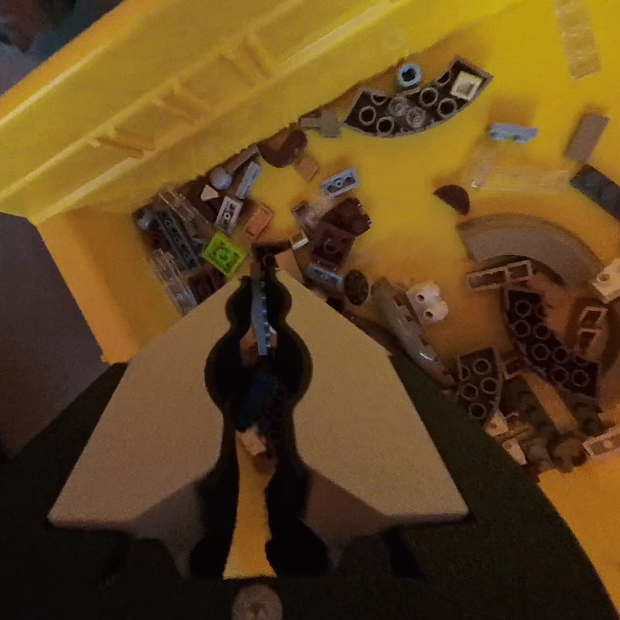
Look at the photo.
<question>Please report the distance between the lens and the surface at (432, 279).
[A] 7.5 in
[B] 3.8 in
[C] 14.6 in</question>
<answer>[A]</answer>
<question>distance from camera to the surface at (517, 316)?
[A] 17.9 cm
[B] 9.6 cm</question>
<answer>[A]</answer>
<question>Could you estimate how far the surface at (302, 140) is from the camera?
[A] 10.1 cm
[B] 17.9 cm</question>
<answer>[B]</answer>
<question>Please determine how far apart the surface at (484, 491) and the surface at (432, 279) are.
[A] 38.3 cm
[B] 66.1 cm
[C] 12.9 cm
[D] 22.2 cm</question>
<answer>[C]</answer>
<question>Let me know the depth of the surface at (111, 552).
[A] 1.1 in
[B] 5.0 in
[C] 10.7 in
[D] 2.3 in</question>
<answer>[D]</answer>
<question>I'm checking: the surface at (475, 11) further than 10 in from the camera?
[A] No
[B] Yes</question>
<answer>[A]</answer>
